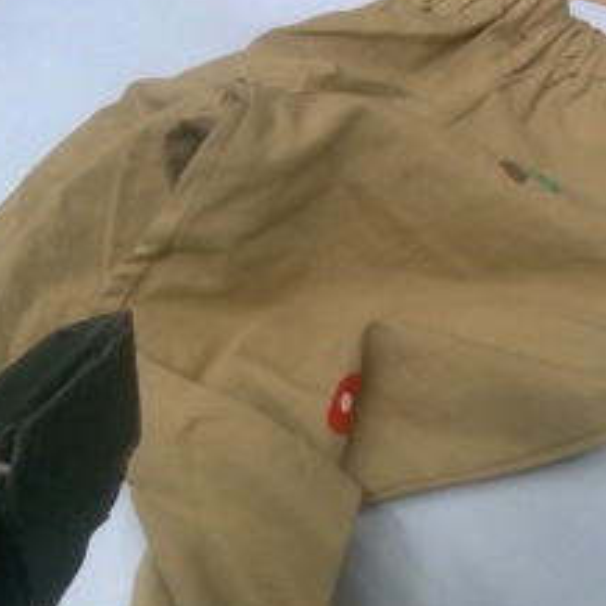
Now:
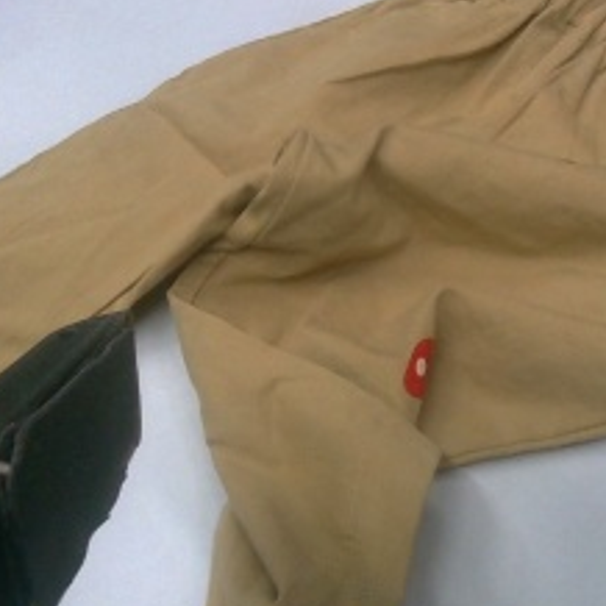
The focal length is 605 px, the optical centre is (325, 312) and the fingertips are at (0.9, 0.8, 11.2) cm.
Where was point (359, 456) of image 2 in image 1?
[278, 497]
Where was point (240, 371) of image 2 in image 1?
[160, 409]
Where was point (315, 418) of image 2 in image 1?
[235, 458]
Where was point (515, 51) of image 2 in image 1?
[468, 53]
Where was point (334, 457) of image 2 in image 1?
[254, 498]
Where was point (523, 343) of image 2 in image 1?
[450, 375]
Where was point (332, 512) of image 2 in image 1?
[250, 556]
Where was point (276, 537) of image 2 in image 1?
[196, 589]
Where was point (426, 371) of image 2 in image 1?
[352, 406]
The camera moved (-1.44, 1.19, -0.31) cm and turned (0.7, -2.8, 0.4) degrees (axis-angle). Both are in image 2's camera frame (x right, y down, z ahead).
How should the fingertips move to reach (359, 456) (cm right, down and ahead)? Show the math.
Match in image 1: (278, 497)
Lens distortion: small
Without the rotation = (278, 497) rotated by (-0.7, 2.8, -0.4) degrees = (309, 505)
Disparity in x = 309 - 359 = -50 px
Pixels from centre = 309 - 325 = -16 px
Depth = (focal length * move right - pixels from centre * move ahead) / disparity = (605 * (-1.44) - (-16) * (-0.31)) / (-50) = (-871.2 - 4.96) / (-50) = -876.16 / (-50) = 17.5 cm
Right of the camera = (x - centre x) * depth / focal length = (359 - 325) * 17.5 / 605 = 1.0 cm
Down from the camera = (y - centre y) * depth / focal length = (456 - 312) * 17.5 / 605 = 4.2 cm
From the fingertips = (right, down, depth) - fingertips = (1.0, 4.2, 17.5) - (0.9, 0.8, 11.2) = (0.1, 3.4, 6.3) cm
Between the fingers? no
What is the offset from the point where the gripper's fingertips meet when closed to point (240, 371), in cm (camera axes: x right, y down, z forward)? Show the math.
Match in image 1: (160, 409)
Lens distortion: small
Without the rotation = (160, 409) rotated by (-0.7, 2.8, -0.4) degrees = (192, 416)
Disparity in x = 192 - 240 = -48 px
Pixels from centre = 192 - 325 = -133 px
Depth = (focal length * move right - pixels from centre * move ahead) / disparity = (605 * (-1.44) - (-133) * (-0.31)) / (-48) = (-871.2 - 41.23) / (-48) = -912.43 / (-48) = 19.0 cm
Right of the camera = (x - centre x) * depth / focal length = (240 - 325) * 19.0 / 605 = -2.7 cm
Down from the camera = (y - centre y) * depth / focal length = (371 - 312) * 19.0 / 605 = 1.9 cm
From the fingertips = (right, down, depth) - fingertips = (-2.7, 1.9, 19.0) - (0.9, 0.8, 11.2) = (-3.6, 1.1, 7.8) cm
Between the fingers? no
